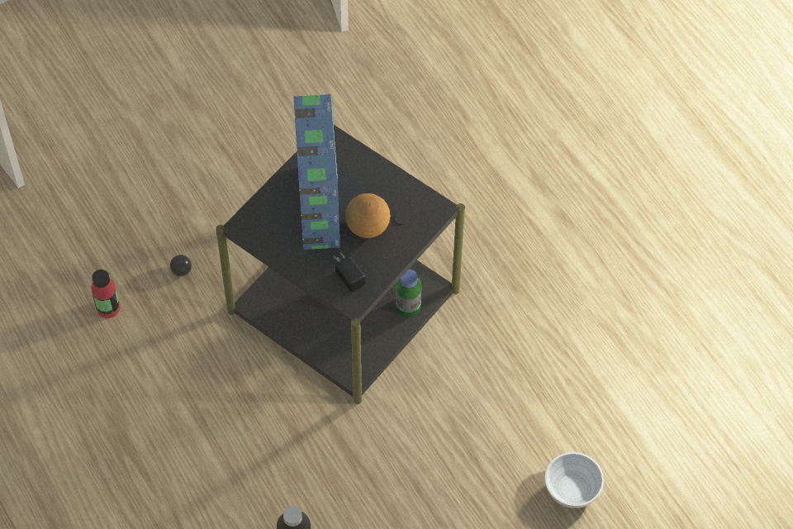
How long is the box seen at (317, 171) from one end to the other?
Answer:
I'd say 0.26 m.
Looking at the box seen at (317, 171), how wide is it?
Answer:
Best guess: 0.06 m.
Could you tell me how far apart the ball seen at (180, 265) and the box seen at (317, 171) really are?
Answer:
Looks like 0.53 m.
